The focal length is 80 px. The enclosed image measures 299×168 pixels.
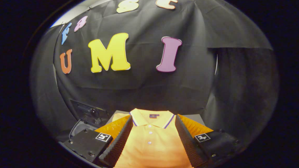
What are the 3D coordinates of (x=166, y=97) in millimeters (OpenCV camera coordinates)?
(133, 123, 659)

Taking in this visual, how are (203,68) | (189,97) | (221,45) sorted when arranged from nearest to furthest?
(221,45)
(203,68)
(189,97)

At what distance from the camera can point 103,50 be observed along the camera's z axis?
1.686ft

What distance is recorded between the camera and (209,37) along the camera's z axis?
1.274ft

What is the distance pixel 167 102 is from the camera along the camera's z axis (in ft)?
2.23

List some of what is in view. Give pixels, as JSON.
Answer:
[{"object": "orange polo shirt", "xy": [151, 150]}, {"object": "washing machine", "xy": [84, 122]}, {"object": "worktop", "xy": [195, 116]}, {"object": "shirt collar", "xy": [151, 118]}]

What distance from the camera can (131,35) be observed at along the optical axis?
1.539 ft

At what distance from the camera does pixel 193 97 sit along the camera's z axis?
0.61m

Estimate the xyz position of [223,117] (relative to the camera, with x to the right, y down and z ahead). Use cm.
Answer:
(52.7, 28.5, 38.2)

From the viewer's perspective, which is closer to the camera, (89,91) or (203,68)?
(203,68)

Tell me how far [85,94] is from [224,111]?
1281 millimetres

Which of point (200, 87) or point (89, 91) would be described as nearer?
point (200, 87)

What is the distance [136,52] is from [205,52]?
0.48 m

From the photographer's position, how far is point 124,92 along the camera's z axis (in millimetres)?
664

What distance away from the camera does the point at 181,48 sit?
48.6cm

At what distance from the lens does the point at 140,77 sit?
605 millimetres

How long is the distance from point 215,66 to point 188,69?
237 millimetres

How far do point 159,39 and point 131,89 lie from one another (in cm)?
46.3
